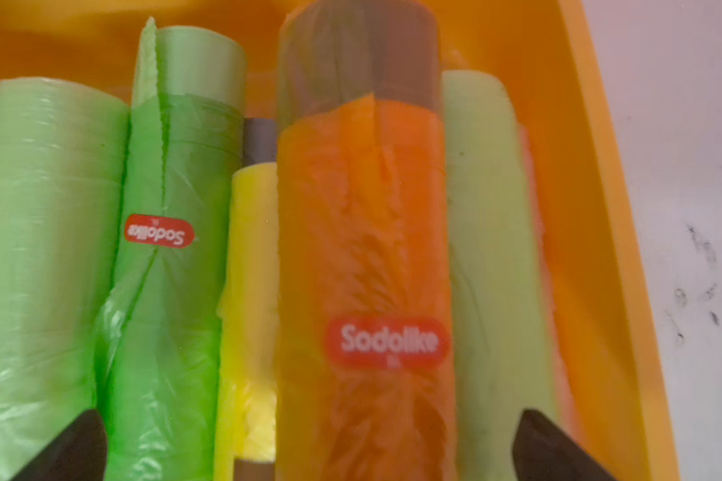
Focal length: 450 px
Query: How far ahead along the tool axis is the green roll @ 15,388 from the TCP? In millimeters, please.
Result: 33
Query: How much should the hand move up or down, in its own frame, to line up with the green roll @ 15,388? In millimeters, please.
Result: down 27
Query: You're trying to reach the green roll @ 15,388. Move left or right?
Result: left
